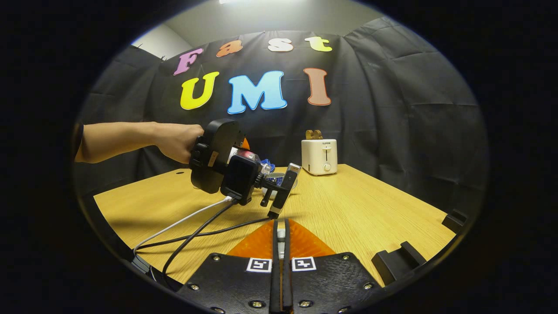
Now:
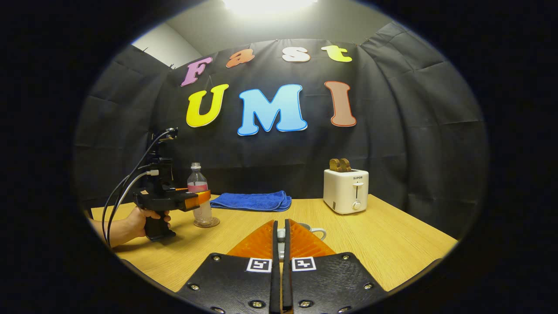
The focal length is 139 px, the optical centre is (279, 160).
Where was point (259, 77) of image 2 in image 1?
[246, 65]
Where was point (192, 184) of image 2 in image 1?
moved
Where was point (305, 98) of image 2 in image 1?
[286, 82]
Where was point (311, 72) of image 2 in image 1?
[293, 60]
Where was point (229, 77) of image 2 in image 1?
[219, 65]
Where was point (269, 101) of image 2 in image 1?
[255, 85]
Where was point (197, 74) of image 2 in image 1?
[189, 64]
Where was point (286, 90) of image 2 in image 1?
[270, 76]
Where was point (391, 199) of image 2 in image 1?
[364, 169]
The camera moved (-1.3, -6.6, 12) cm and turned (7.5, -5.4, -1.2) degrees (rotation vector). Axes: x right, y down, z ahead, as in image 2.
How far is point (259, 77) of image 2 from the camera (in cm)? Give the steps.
Same point in image 1: (246, 65)
Lens distortion: too large to triangulate
Depth by eye ≈ 67.0 cm
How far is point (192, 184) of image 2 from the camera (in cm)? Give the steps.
Same point in image 1: it moved, so can't triangulate
Depth by eye ≈ 30.5 cm
